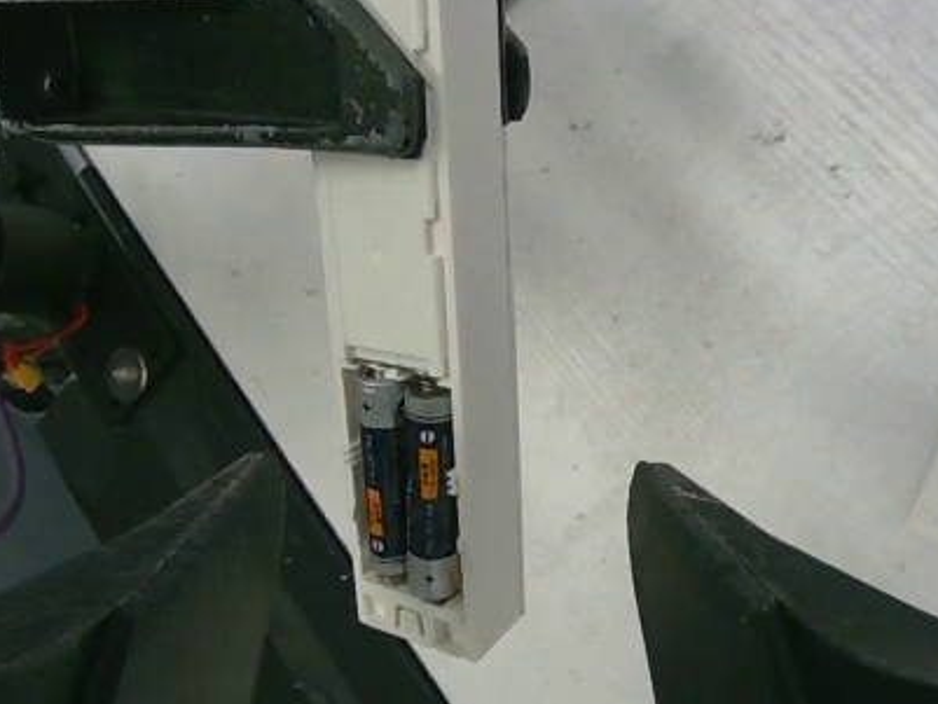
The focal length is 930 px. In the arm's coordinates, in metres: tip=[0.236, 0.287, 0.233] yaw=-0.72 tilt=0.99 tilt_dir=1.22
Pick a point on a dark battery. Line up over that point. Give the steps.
Dark battery: at (431, 403)
Going straight down, the gripper lands at: (750, 430)
Offset right in the picture ≈ -0.010 m
Offset up in the picture ≈ 0.013 m
Picture right, in the arm's axes = (cos(yaw), sin(yaw)) = (cos(-0.72), sin(-0.72)) = (0.752, -0.659)
Picture up, in the arm's axes = (-sin(yaw), cos(yaw)) = (0.659, 0.752)
Move = offset right × picture right + offset up × picture up = -0.010 × (0.752, -0.659) + 0.013 × (0.659, 0.752) = (0.001, 0.016) m
New position = tip + move = (0.236, 0.287) + (0.001, 0.016) = (0.237, 0.303) m
Distance to move = √(0.001² + 0.016²) = 0.016 m
Lined up already (within 0.02 m)? 0.016 < 0.02, so yes
